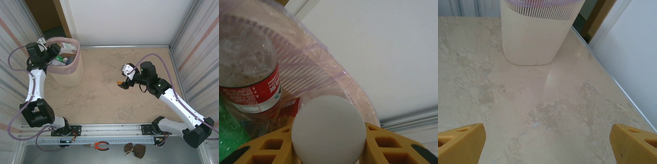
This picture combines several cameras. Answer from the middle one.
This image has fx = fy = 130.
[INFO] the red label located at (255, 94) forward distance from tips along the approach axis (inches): 1.7
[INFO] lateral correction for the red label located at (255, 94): left
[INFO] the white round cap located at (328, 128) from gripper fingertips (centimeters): 2.9
